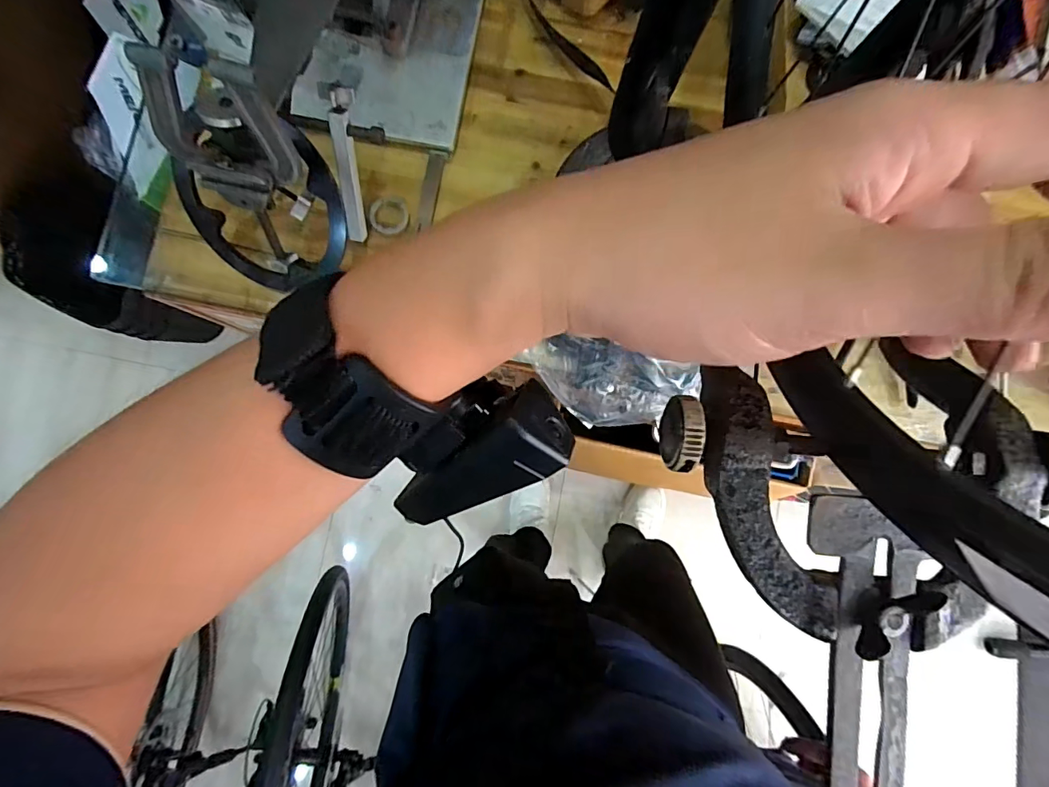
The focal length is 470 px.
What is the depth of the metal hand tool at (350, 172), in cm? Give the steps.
Edges: (339, 83), (355, 242)
Physical size across the line of sight ≈ 15.9 cm
Apparent size = sqrt((355 - 339)^2 + (242 - 83)^2) = 160 px
Distance from the camera = focal length * physical size / apparent size = 470 * 15.9 / 160 = 46.7 cm
